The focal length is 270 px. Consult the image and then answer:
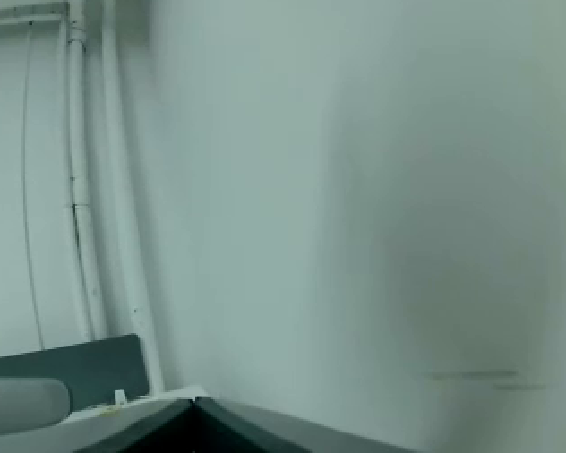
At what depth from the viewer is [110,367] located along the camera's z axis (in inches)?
28.49

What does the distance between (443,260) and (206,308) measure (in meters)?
0.865

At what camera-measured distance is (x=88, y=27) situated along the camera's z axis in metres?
1.177

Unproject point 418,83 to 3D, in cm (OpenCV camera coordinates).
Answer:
(15.2, -15.5, 28.9)

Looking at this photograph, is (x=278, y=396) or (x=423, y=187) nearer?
(x=423, y=187)

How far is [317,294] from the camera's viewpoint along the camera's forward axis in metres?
0.463

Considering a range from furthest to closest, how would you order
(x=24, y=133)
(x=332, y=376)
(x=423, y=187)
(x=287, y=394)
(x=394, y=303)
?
(x=24, y=133) > (x=287, y=394) > (x=332, y=376) > (x=394, y=303) > (x=423, y=187)

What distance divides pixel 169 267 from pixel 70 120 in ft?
2.666

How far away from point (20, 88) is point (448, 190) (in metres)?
1.673

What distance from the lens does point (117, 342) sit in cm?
76.0

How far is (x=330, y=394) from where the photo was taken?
1.444ft

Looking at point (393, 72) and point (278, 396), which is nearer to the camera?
point (393, 72)

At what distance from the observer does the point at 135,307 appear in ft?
2.811

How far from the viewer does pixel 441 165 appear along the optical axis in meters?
0.284

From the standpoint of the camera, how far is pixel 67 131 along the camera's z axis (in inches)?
36.43

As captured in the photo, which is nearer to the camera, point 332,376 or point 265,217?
point 332,376

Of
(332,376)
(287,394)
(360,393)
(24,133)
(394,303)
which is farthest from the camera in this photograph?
(24,133)

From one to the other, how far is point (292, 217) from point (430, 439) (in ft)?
1.300

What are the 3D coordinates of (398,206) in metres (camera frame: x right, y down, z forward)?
(0.137, -0.025, 0.332)

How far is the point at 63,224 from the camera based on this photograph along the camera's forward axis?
820 mm

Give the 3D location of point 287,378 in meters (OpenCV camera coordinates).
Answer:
(0.024, 0.332, 0.553)

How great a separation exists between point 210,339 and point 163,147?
0.902 metres

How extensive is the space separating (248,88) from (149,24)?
124.5 centimetres
